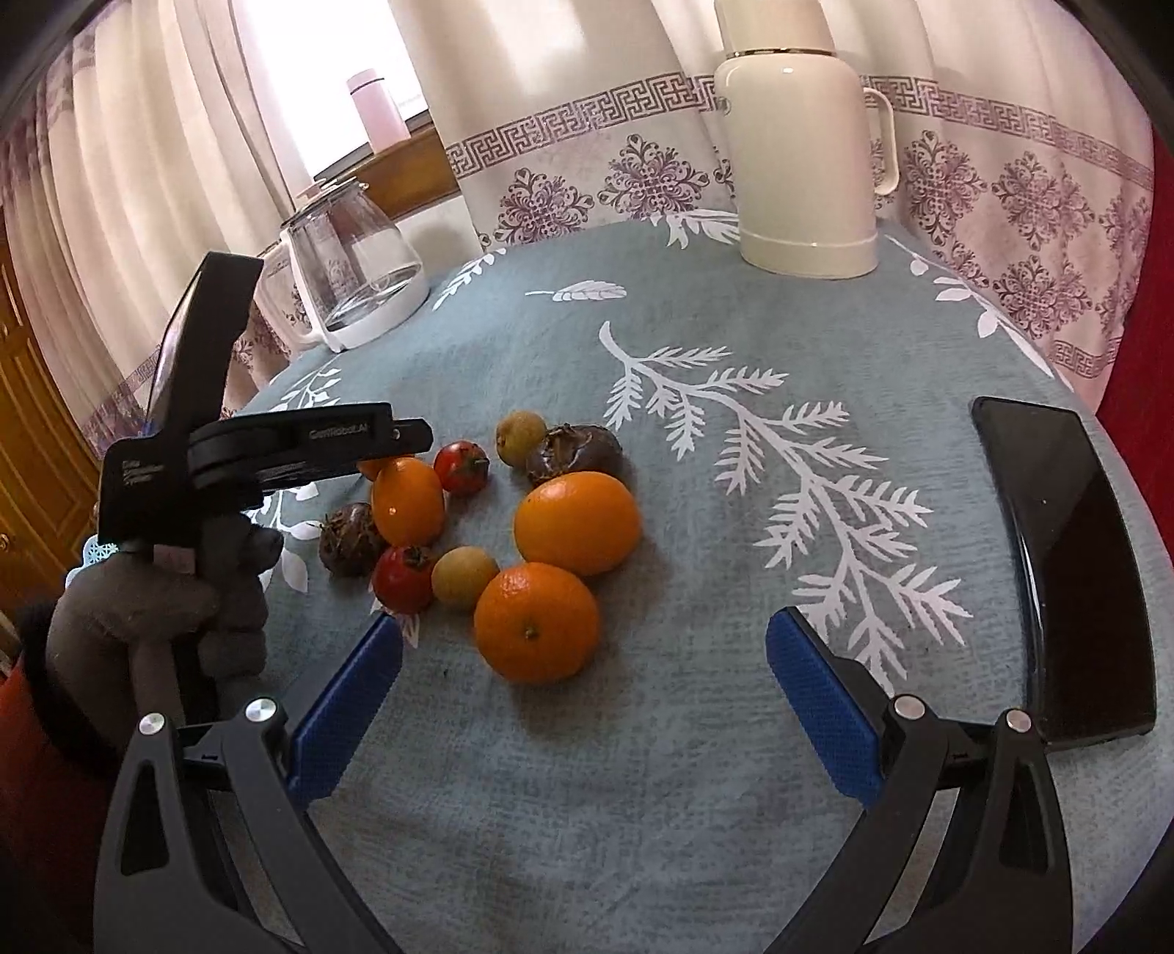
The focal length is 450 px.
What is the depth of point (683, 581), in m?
0.151
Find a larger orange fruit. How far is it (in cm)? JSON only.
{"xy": [536, 621], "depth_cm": 12.5}
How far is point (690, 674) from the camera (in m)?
0.128
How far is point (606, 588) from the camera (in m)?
0.159
